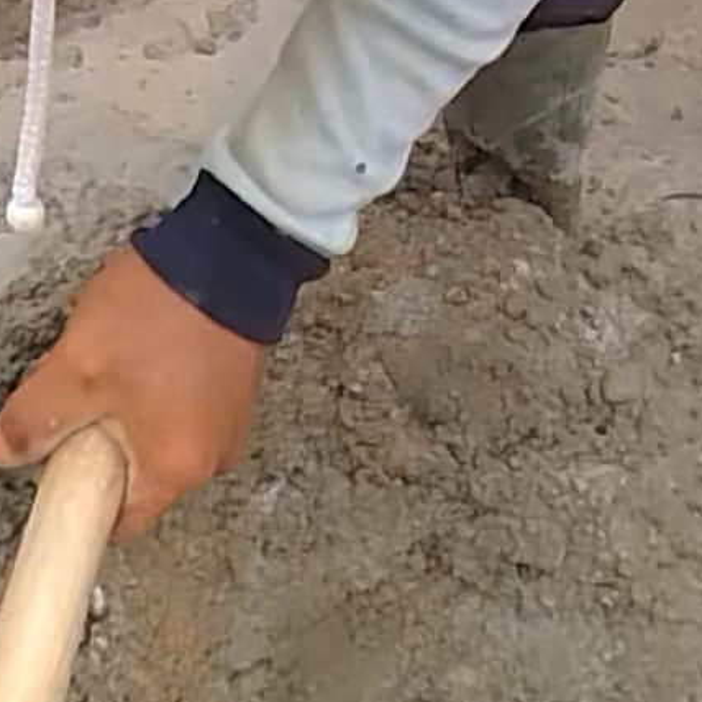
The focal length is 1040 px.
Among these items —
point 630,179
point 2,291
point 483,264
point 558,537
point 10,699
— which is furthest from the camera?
point 630,179

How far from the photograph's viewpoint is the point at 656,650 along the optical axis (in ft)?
2.370

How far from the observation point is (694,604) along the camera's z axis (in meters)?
0.773

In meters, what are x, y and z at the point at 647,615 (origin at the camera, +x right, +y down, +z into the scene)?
(0.201, 0.179, 0.712)

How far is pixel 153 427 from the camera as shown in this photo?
14.62 inches

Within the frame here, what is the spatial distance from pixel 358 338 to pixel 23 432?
0.407 meters

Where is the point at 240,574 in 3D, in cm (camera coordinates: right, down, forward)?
(-7.7, 15.5, 72.7)

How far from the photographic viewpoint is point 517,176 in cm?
82.4

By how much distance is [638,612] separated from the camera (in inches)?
27.69

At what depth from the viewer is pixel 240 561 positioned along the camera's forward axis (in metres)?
0.727

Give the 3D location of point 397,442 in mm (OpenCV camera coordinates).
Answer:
(33, 64, 739)

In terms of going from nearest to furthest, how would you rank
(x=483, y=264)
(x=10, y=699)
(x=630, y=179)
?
1. (x=10, y=699)
2. (x=483, y=264)
3. (x=630, y=179)

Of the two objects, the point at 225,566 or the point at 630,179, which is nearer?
the point at 225,566

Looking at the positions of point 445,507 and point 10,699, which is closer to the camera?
point 10,699

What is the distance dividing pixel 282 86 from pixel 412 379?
1.288 feet

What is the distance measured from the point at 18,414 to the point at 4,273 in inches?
24.62

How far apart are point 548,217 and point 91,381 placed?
0.532 m

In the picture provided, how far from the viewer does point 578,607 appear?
701 millimetres

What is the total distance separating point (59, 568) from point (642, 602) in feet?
1.472

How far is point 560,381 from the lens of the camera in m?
0.737

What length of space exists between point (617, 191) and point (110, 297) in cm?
78.0

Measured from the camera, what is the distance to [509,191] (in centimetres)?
84.9

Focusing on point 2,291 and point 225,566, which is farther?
point 2,291
